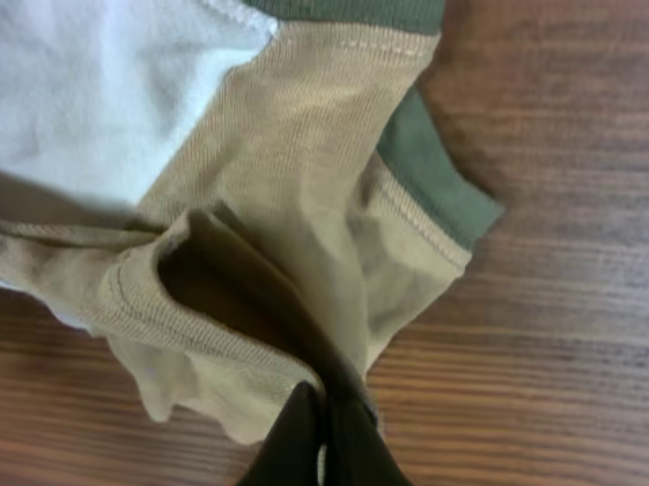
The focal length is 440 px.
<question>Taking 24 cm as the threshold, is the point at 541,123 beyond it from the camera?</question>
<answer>nope</answer>
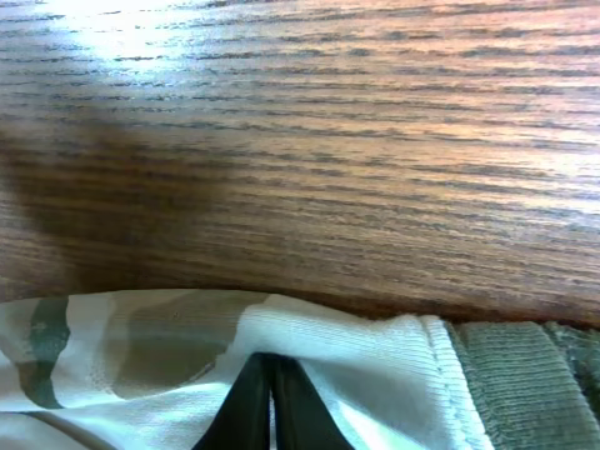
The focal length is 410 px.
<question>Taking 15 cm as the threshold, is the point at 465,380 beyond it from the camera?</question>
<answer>nope</answer>
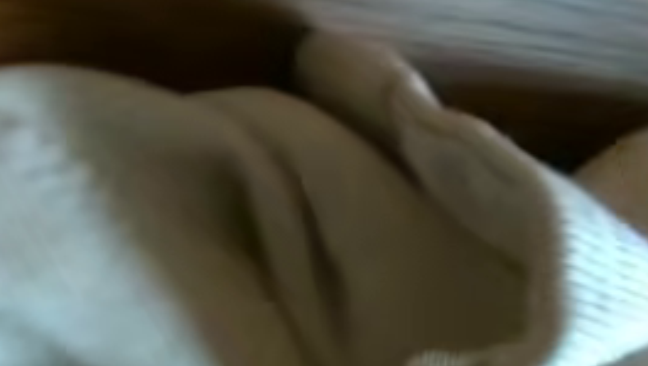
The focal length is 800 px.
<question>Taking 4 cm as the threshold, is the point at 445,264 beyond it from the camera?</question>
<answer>yep</answer>
